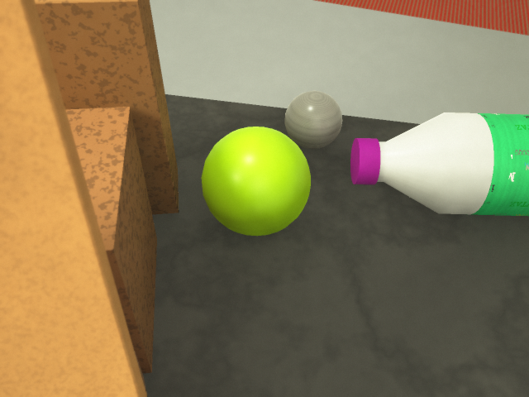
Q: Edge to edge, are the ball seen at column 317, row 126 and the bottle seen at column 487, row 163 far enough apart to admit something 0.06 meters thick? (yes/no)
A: no
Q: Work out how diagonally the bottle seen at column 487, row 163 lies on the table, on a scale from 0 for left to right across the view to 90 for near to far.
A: 0°
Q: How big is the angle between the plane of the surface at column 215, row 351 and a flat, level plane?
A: 0°
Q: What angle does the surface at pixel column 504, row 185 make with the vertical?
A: 19°
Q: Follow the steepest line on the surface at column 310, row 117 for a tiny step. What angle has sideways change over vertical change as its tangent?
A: 40°
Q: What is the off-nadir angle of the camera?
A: 44°
